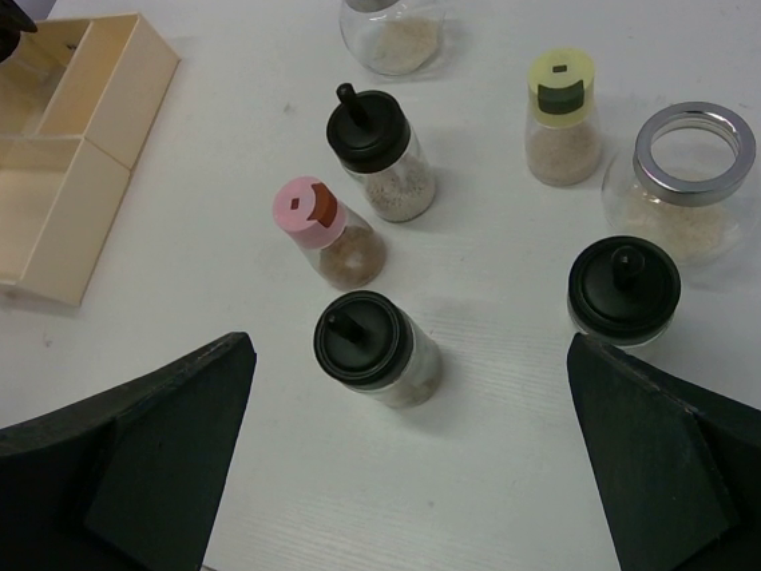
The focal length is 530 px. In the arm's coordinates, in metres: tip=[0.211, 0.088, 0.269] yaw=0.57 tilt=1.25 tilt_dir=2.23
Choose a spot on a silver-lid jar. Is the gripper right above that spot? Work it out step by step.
Silver-lid jar: at (392, 12)
Where the gripper would land: (512, 426)
Offset right in the picture ≈ -0.072 m
Offset up in the picture ≈ 0.355 m
Picture right, in the arm's axes = (cos(yaw), sin(yaw)) = (cos(0.57), sin(0.57)) = (0.842, 0.540)
Picture up, in the arm's axes = (-sin(yaw), cos(yaw)) = (-0.540, 0.842)
Move = offset right × picture right + offset up × picture up = -0.072 × (0.842, 0.540) + 0.355 × (-0.540, 0.842) = (-0.252, 0.260) m
Goal = tip + move = (0.211, 0.088) + (-0.252, 0.260) = (-0.041, 0.348) m
Length of the move = √((-0.252)² + 0.260²) = 0.362 m
Lined up (within 0.02 m)? 0.362 ≥ 0.02, so no
